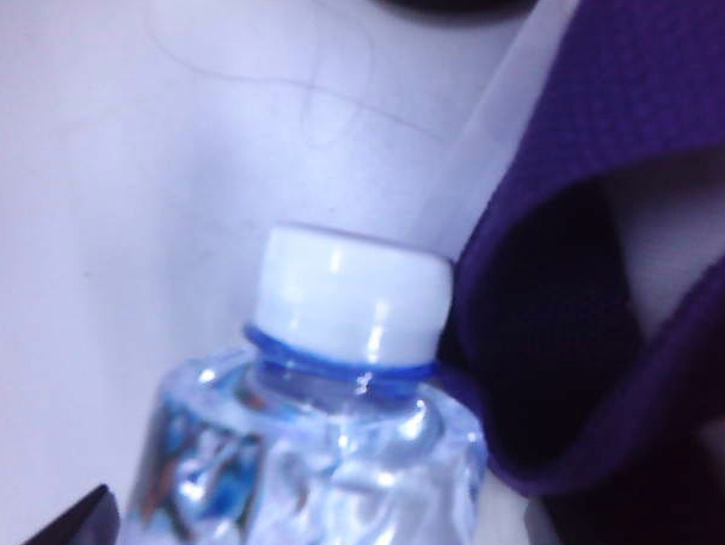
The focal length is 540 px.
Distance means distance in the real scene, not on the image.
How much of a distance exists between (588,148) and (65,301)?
5.06 inches

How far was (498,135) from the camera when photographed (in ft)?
0.38

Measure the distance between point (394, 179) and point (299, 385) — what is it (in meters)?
0.06

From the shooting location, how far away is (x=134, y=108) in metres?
0.13

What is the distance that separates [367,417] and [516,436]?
28 mm

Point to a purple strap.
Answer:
[604, 227]

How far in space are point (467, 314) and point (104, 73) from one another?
0.11 meters

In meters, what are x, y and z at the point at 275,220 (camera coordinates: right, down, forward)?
(-0.020, -0.012, 0.126)

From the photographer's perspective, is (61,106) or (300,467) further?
(61,106)

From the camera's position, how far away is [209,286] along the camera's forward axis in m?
0.13

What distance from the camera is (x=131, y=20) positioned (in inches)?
5.14

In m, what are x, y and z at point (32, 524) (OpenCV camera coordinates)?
(-0.087, 0.066, 0.144)

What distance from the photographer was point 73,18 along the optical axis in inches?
5.26

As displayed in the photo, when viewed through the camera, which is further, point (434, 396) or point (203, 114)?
point (203, 114)

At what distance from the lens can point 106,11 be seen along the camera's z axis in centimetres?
13.2

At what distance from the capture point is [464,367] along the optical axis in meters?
0.10

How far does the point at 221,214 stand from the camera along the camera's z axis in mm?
128
